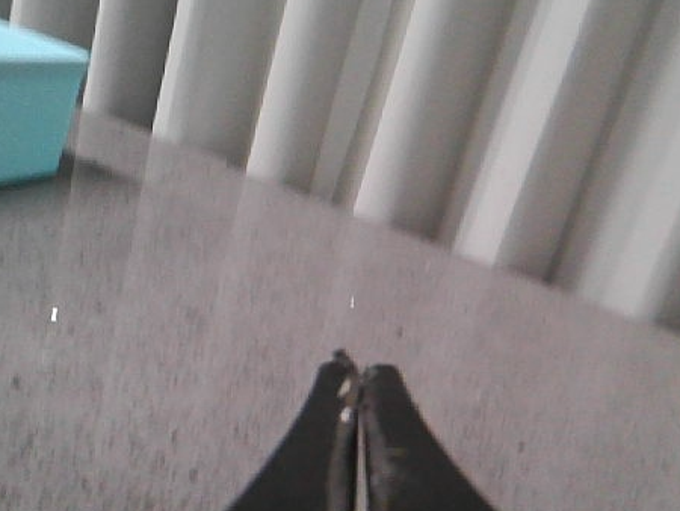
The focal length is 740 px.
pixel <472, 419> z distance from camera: 42.7 cm
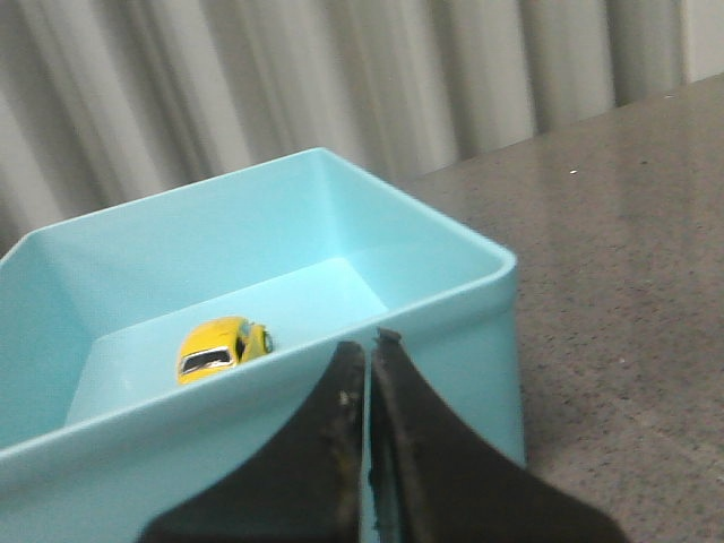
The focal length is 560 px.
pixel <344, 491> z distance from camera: 5.9 cm
